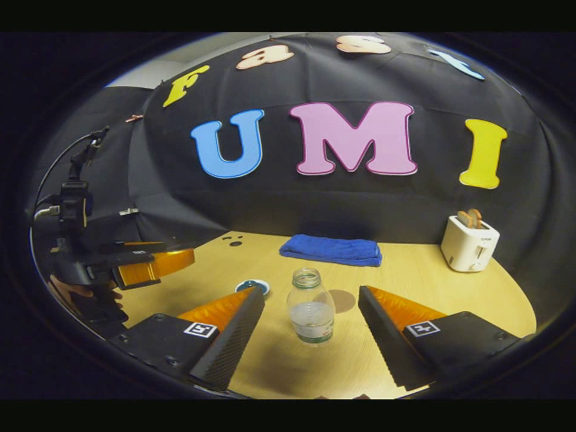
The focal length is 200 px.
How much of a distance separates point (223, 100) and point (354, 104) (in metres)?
0.46

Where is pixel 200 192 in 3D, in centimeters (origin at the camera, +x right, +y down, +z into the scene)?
(-39.6, -11.8, 78.8)

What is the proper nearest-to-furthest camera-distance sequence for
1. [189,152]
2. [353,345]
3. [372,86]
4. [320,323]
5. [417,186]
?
[320,323] → [353,345] → [372,86] → [417,186] → [189,152]

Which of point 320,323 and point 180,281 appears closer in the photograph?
point 320,323

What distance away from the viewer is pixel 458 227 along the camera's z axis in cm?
39.0

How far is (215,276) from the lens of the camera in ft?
1.79

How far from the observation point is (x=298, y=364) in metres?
0.23

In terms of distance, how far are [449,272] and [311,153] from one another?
1.972 feet

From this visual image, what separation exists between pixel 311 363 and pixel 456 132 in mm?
766

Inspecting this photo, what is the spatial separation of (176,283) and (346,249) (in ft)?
1.96

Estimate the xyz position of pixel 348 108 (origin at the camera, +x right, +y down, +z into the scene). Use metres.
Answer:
(0.167, -0.367, 0.459)

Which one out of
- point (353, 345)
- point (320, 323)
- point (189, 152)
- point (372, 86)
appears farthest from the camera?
point (189, 152)

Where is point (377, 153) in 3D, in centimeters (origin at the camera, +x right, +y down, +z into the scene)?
(26.1, -21.5, 49.6)

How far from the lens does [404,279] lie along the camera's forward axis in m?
0.42

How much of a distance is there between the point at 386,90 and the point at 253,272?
753 mm

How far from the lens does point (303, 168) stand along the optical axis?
23.38 inches

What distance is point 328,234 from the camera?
2.294 feet

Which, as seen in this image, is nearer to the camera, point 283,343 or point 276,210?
point 283,343

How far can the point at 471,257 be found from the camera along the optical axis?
0.33 meters

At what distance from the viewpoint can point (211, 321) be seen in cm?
9.1

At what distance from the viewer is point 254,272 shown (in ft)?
1.83

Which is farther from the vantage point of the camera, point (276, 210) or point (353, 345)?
point (276, 210)

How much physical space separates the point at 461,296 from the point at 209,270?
0.77 m
